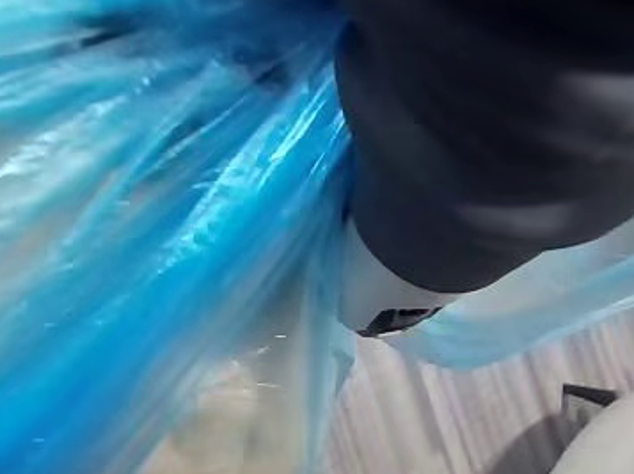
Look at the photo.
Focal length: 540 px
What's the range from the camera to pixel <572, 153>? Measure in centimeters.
5.5cm.
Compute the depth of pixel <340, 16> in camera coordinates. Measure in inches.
3.4in.
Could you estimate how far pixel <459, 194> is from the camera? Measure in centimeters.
6.9cm.
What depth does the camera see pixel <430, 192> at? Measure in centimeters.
7.1cm.
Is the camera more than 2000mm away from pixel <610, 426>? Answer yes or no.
No.
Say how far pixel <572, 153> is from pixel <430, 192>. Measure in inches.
0.8in.
